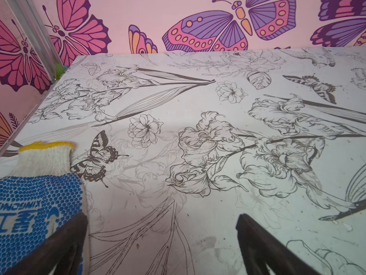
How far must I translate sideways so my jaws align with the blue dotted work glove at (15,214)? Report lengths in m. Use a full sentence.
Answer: Lining my fingers up with the blue dotted work glove at (15,214) takes a sideways move of 0.16 m left.
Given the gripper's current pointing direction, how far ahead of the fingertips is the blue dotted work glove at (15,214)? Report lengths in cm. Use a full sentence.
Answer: For the fingertips to be even with the blue dotted work glove at (15,214), the arm must advance 5 cm.
